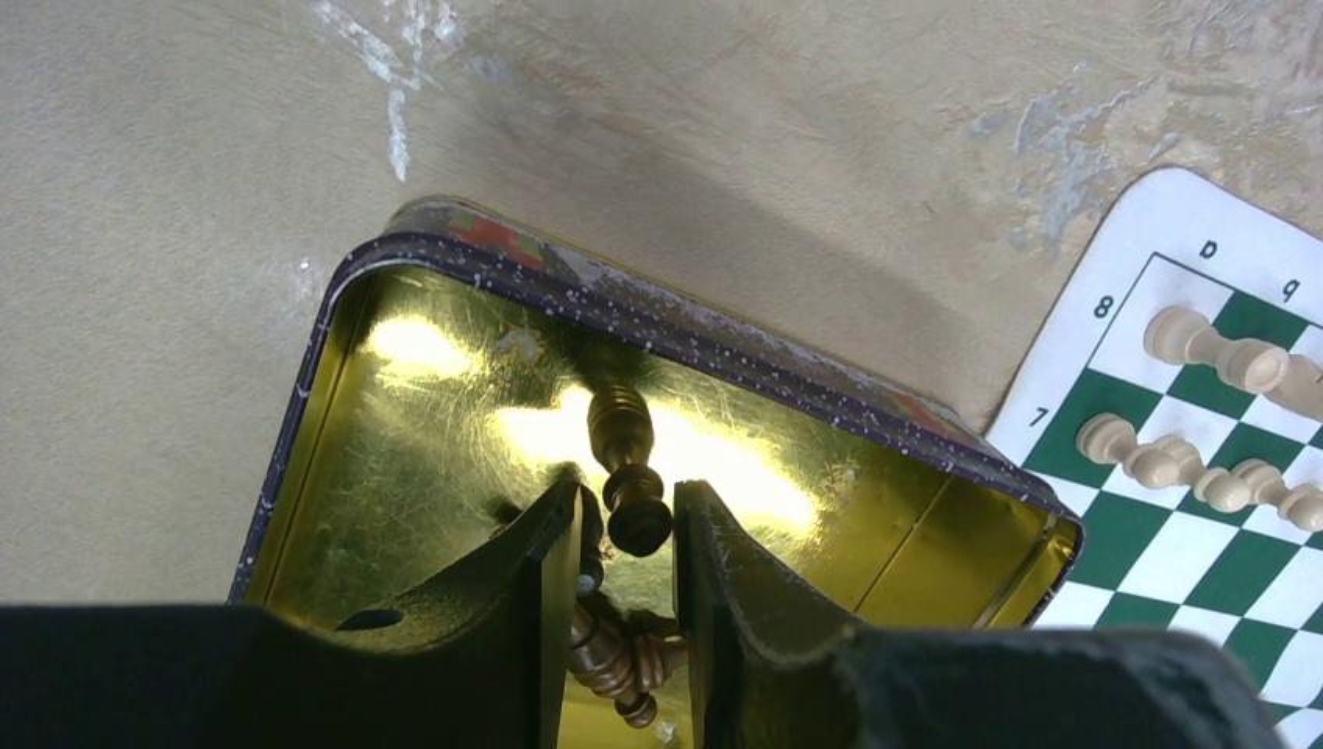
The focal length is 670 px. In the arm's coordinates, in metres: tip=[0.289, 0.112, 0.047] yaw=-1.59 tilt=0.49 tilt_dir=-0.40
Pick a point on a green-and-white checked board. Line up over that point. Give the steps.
Green-and-white checked board: at (1188, 568)
Where the gripper would land: (636, 494)
Offset right in the image ≈ 0.217 m
Offset up in the image ≈ -0.079 m
Image right, in the arm's axes = (cos(yaw), sin(yaw)) = (cos(-1.59), sin(-1.59)) = (-0.019, -1.000)
Image up, in the arm's axes = (-sin(yaw), cos(yaw)) = (1.000, -0.019)
Move = offset right · image right + offset up · image up = 0.217 · (-0.019, -1.000) + (-0.079) · (1.000, -0.019) = (-0.083, -0.215) m
New position = tip + move = (0.289, 0.112) + (-0.083, -0.215) = (0.206, -0.103) m
Length of the move = √((-0.083)² + (-0.215)²) = 0.230 m
Lined up to begin with (within 0.02 m)? 0.230 ≥ 0.02, so no
